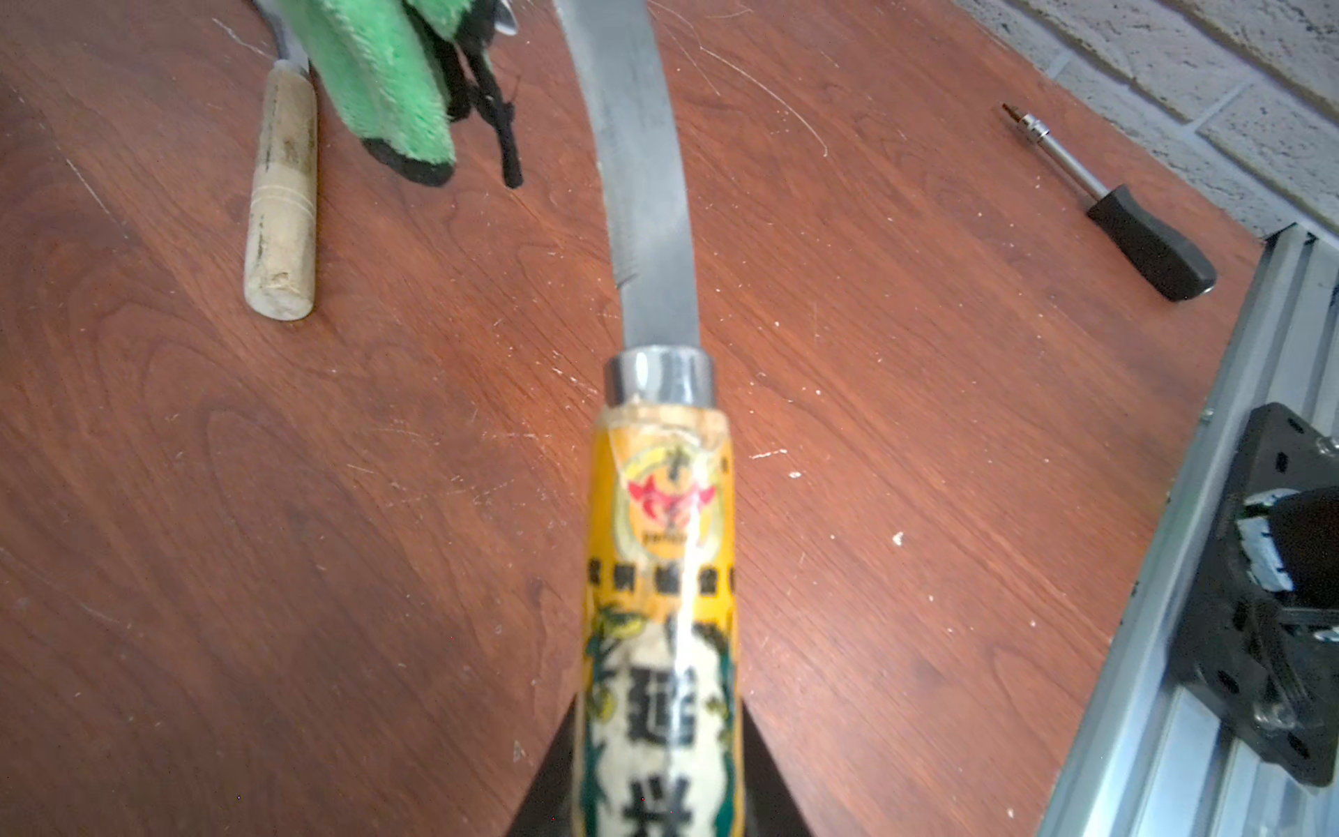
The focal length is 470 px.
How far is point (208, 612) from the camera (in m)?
0.17
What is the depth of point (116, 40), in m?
0.24
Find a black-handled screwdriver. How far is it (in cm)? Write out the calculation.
Location: (1160, 251)
Opposite edges: (1016, 108), (1202, 293)
Size in pixels = √((1202 - 1016)² + (293 - 108)²) = 262 px
Physical size ≈ 17.3 cm
Distance from the camera = focal length × physical size / size in pixels = 470 × 17.3 / 262 = 31.0 cm
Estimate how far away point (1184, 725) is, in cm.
21.2
